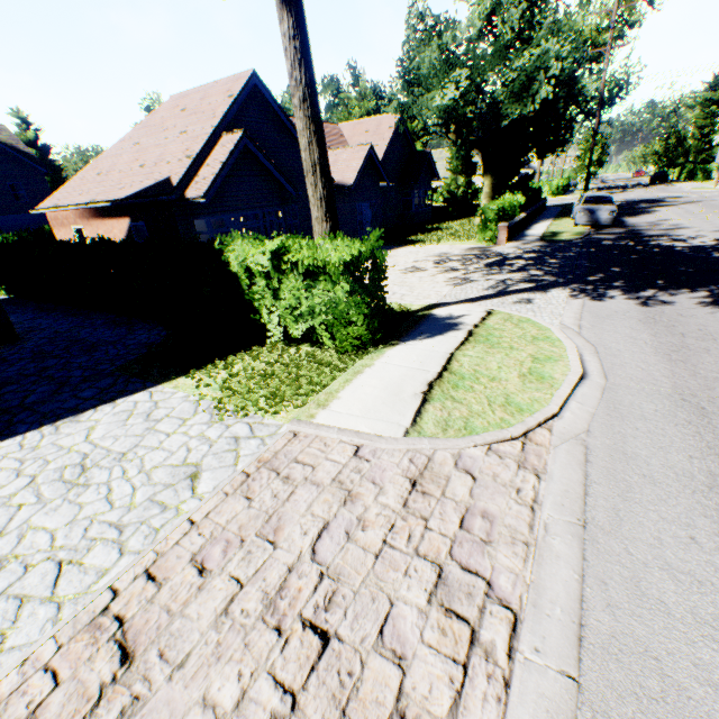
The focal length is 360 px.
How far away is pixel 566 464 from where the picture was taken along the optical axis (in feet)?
13.5

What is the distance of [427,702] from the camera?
2314 mm

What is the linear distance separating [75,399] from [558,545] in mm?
7825

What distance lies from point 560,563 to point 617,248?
15.5 meters

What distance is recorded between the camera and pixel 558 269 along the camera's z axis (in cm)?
1210

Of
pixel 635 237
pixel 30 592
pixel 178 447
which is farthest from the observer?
pixel 635 237

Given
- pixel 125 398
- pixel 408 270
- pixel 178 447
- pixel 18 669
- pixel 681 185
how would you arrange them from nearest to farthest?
pixel 18 669 → pixel 178 447 → pixel 125 398 → pixel 408 270 → pixel 681 185

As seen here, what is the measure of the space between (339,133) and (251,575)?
31357 millimetres

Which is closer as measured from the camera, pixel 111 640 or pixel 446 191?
pixel 111 640

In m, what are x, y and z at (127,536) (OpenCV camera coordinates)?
(-2.41, 1.84, 3.74)

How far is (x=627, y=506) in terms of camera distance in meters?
3.54

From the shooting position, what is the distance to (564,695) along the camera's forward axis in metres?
2.29

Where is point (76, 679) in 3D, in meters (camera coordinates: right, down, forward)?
(-2.05, 2.32, 2.61)

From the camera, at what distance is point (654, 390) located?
535cm

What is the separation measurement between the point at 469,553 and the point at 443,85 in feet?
76.9

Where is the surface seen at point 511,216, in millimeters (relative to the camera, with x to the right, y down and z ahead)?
(8429, -7931, 19906)

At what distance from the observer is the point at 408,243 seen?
67.7ft

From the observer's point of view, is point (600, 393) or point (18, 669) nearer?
point (18, 669)

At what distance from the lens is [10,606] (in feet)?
10.4

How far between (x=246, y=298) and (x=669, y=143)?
67.4 meters

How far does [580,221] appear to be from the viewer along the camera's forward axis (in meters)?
19.6

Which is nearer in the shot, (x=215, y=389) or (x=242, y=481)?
(x=242, y=481)

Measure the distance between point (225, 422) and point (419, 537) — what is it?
11.3 ft
